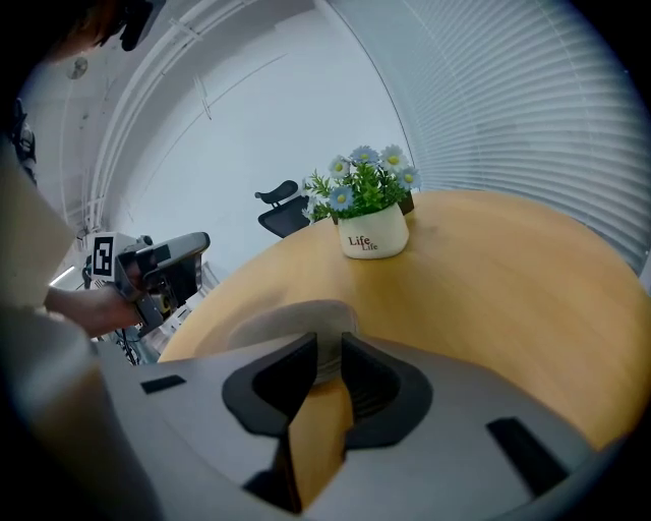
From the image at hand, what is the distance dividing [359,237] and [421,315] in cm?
15.3

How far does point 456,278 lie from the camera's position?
154 millimetres

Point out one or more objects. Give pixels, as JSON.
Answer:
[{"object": "case", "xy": [280, 316]}]

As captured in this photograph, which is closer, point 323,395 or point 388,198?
point 323,395

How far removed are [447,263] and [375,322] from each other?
131 mm

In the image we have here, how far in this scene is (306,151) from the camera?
42.20 inches

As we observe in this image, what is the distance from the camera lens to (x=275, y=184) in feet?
4.010

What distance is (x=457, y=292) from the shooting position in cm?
13.9

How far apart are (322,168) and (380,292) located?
1.204 m

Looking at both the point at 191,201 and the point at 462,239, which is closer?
the point at 462,239

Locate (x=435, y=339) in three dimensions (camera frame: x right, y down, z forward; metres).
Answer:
(0.097, 0.073, 0.112)

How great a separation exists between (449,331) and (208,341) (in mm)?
364

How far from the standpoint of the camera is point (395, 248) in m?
0.238

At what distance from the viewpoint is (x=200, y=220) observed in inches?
56.06

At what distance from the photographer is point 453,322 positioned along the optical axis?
11.6cm

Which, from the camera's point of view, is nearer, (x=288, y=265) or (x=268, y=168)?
(x=288, y=265)

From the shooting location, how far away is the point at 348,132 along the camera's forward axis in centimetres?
95.9

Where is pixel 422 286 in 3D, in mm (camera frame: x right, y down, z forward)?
(116, 35, 169)
